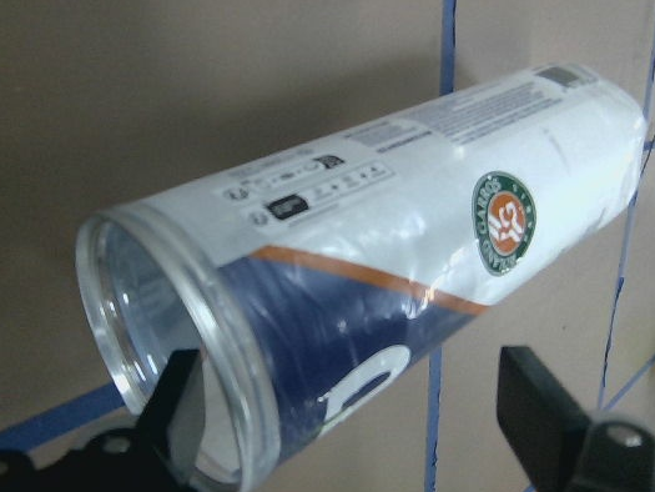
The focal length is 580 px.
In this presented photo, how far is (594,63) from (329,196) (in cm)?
27.8

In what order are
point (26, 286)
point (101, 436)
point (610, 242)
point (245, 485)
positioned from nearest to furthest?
point (101, 436)
point (245, 485)
point (26, 286)
point (610, 242)

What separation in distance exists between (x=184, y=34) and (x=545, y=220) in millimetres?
123

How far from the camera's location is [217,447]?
144 millimetres

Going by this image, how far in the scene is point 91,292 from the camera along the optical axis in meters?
0.16

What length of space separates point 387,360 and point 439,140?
66 millimetres

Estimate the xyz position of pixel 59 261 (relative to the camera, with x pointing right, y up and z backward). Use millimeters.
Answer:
(-73, -4, -157)

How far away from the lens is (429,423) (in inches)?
12.55

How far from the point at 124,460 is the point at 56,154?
3.38 inches

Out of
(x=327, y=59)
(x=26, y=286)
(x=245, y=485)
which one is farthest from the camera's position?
(x=327, y=59)

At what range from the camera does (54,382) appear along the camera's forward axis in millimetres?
165

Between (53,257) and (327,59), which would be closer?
(53,257)

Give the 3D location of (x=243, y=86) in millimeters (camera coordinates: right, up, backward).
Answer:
(-27, 51, -183)

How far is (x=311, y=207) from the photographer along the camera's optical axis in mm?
136

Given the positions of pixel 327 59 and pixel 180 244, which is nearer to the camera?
pixel 180 244

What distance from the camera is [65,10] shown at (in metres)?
0.14

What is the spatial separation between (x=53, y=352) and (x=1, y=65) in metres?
0.08

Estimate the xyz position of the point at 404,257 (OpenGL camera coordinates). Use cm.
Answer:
(1.9, -0.3, -14.3)

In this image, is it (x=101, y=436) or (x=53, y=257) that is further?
(x=53, y=257)

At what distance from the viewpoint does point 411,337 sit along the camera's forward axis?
5.83 inches

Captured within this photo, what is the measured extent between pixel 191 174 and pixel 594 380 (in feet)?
1.41

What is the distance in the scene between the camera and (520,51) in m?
0.29

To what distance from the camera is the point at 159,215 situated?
124mm
